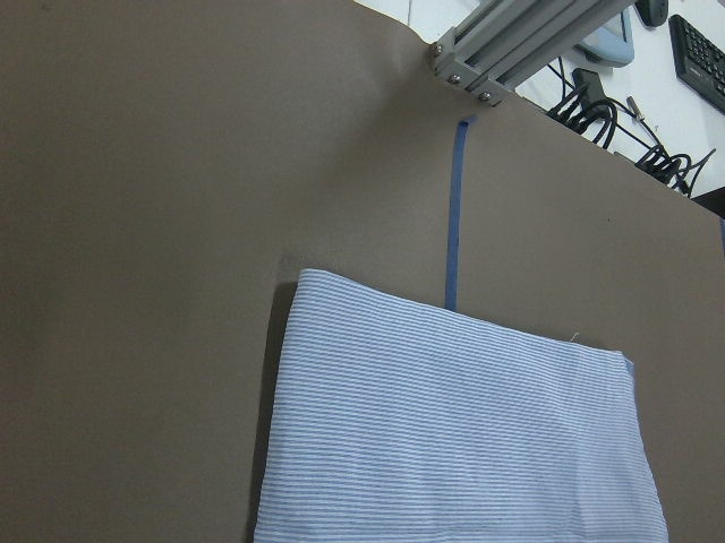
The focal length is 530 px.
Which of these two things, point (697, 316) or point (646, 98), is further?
point (646, 98)

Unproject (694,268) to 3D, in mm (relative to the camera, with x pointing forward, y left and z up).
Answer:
(558, -352, 6)

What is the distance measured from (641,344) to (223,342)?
1.240 ft

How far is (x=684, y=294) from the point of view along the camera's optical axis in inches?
20.98

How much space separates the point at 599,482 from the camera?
395 millimetres

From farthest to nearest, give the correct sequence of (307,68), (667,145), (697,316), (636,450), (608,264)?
1. (667,145)
2. (697,316)
3. (608,264)
4. (636,450)
5. (307,68)

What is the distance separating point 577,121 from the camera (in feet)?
2.007

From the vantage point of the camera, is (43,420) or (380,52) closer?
(43,420)

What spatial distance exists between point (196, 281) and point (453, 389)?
6.86 inches

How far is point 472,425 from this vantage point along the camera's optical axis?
0.347 meters

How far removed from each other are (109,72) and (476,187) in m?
0.261

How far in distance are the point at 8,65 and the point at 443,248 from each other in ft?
0.897

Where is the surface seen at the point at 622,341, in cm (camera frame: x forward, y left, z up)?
(45.7, -22.5, -5.8)

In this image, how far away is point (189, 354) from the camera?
0.871 feet

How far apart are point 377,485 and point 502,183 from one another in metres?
0.256

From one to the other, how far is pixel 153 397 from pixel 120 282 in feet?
0.191

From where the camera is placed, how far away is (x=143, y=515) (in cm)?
23.6

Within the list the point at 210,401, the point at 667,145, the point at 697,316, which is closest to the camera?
the point at 210,401

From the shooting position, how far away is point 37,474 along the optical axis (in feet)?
0.722

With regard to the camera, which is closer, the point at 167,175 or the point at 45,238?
the point at 45,238

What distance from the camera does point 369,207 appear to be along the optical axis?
1.152 ft

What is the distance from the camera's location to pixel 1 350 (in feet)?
0.739

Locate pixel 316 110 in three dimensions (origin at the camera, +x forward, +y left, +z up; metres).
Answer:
(0.349, 0.031, 0.109)
